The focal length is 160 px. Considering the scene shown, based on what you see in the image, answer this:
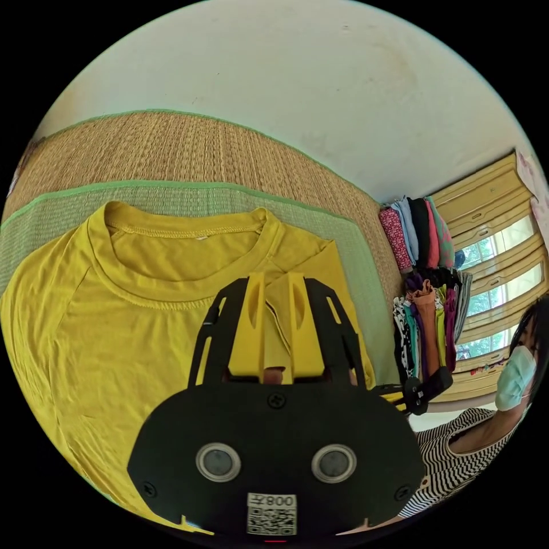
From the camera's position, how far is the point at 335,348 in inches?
2.72

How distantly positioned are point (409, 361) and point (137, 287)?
828mm

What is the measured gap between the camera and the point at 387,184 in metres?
0.74

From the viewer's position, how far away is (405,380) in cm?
44.9

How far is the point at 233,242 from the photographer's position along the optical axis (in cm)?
23.6

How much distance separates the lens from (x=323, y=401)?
45 mm

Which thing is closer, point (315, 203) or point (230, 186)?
point (230, 186)

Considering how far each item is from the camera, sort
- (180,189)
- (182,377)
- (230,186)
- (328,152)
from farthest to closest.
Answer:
1. (328,152)
2. (230,186)
3. (180,189)
4. (182,377)

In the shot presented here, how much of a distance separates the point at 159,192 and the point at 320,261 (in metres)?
0.33

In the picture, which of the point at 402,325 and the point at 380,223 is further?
the point at 380,223

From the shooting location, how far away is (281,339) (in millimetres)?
242

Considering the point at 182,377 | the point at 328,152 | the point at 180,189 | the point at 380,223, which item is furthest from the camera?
the point at 380,223

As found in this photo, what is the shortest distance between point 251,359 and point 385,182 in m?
1.12

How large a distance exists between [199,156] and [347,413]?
0.40m

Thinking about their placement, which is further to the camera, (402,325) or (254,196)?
(402,325)

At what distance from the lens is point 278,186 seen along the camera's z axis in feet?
1.15

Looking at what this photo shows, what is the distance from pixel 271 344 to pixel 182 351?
5.01 inches

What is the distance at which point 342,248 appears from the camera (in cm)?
41.2

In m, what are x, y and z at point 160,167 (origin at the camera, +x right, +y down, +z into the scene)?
(-0.206, -0.198, 0.199)

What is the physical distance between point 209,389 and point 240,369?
0.053 feet

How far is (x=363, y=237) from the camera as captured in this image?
1.755ft

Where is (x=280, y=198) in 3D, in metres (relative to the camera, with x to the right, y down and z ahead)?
(0.009, -0.180, 0.335)

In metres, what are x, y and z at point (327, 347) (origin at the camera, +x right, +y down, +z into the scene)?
(0.024, 0.032, 0.070)
